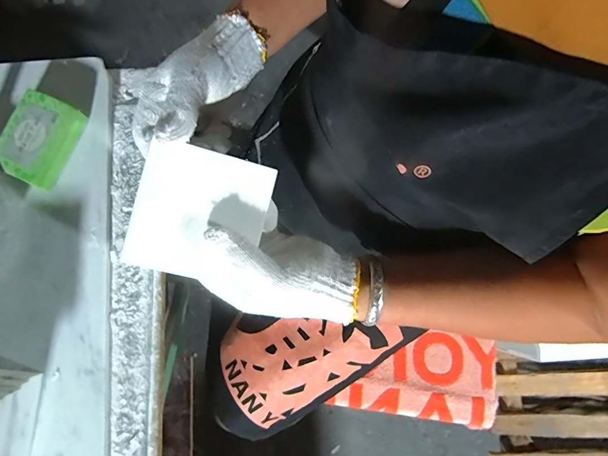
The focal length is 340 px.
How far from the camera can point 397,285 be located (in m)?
0.289

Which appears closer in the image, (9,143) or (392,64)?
(392,64)

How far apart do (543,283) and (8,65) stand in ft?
1.908

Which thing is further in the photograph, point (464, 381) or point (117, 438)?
point (464, 381)

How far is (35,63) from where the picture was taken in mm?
374

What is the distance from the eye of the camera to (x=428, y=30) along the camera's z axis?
0.206 m

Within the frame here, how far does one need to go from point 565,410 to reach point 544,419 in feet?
0.381

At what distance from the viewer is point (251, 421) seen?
1.477ft

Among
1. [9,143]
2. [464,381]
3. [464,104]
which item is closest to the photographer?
[464,104]

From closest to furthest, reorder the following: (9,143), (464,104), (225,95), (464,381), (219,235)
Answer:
(464,104), (219,235), (225,95), (9,143), (464,381)

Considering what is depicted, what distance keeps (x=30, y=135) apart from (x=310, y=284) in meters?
0.327

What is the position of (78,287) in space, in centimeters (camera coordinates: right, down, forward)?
(-23.8, 6.3, 33.9)

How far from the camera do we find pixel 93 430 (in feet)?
1.050

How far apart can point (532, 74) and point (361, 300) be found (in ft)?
0.602

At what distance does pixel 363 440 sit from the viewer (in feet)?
3.650

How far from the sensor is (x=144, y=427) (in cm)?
33.6

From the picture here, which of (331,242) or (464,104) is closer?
(464,104)

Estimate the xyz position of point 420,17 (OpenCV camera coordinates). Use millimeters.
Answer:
(66, -122, 207)

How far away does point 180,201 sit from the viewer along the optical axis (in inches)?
10.13

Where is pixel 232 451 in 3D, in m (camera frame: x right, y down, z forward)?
(-0.227, 0.695, 1.047)

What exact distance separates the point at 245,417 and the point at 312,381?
0.112 meters

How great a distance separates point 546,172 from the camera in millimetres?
191

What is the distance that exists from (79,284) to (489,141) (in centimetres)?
37.9
